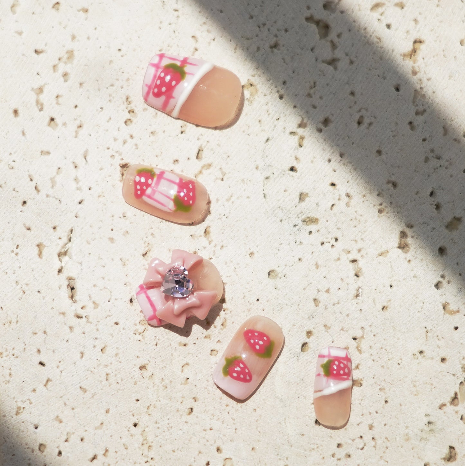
[INFO] the nail with bow near (x=179, y=289) grip opening: 1.2 centimetres.
[INFO] the nude pink nail base near (x=332, y=387) major axis length: 1.5 centimetres.
[INFO] the artificial nail near (x=191, y=90) measured length: 1.8 centimetres.
[INFO] grip width for the artificial nail near (x=191, y=90): 1.1 centimetres.
[INFO] width of the nude pink nail base near (x=332, y=387): 0.7 centimetres.
